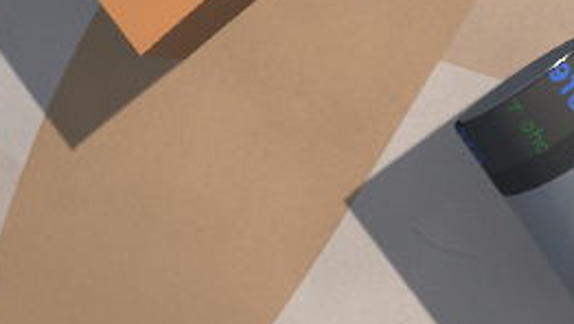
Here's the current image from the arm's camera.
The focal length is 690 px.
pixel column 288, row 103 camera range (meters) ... 0.118
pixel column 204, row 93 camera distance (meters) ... 0.120
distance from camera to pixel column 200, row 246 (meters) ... 0.123
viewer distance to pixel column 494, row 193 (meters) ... 0.114
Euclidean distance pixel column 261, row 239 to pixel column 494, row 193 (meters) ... 0.041
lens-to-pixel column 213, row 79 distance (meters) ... 0.119
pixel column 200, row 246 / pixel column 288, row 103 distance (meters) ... 0.030
